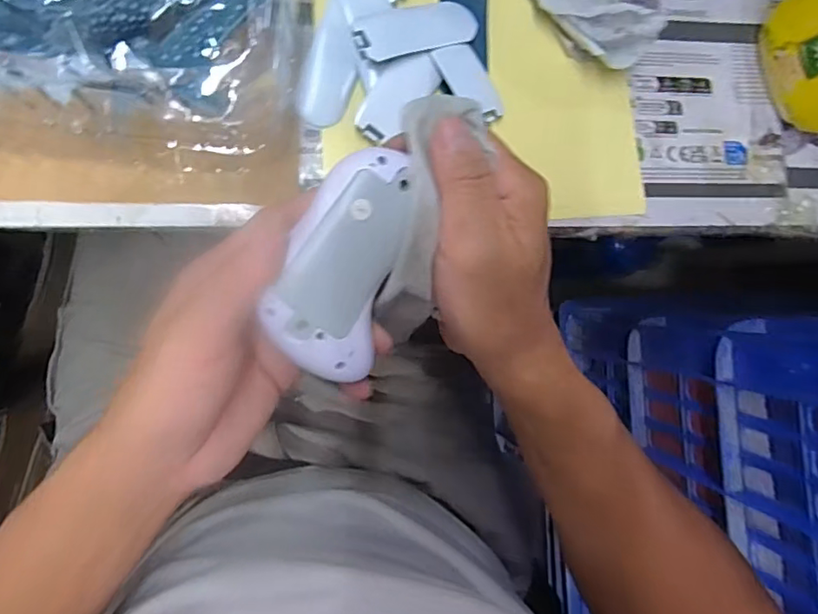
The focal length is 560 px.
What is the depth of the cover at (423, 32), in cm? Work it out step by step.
Edges: (356, 44), (474, 16)
Physical size ≈ 7.5 cm
Apparent size = √((474 − 356)² + (44 − 16)²) = 121 px
Distance from the camera = focal length × physical size / apparent size = 560 × 7.5 / 121 = 34.7 cm
